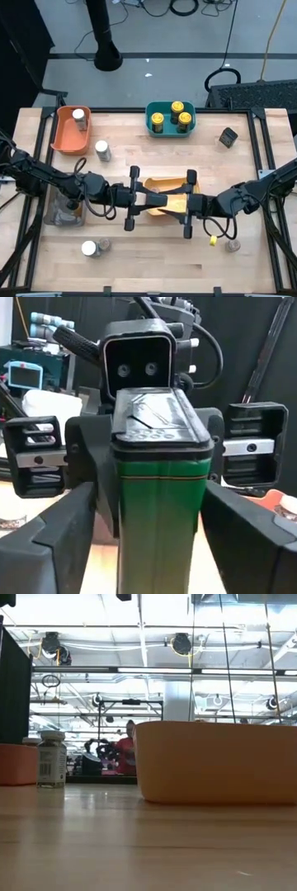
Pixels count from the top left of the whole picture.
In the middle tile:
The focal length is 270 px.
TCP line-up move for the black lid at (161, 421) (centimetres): right 0 / up 3
